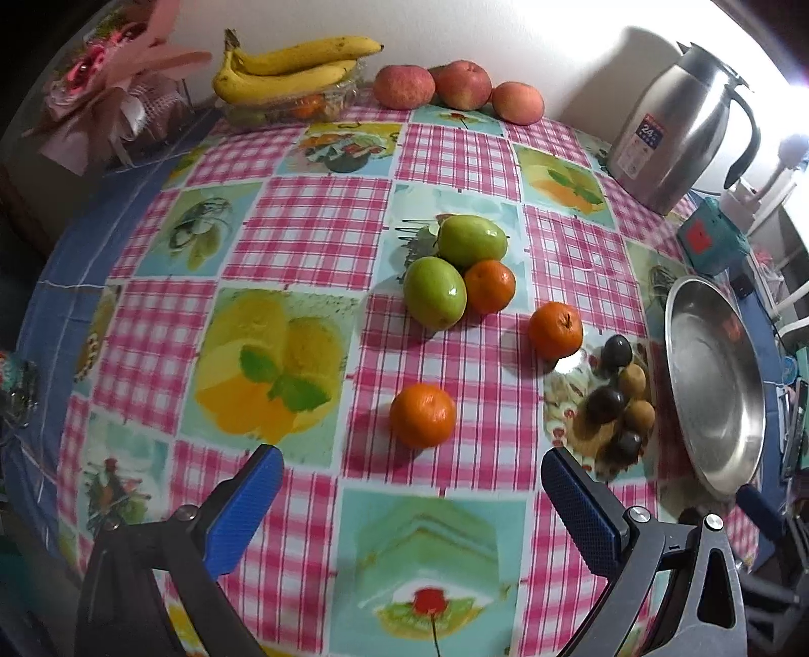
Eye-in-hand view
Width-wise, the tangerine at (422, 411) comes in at 4 centimetres.
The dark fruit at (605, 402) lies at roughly 18 centimetres from the camera.
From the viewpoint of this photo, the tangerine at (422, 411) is 16 centimetres away.
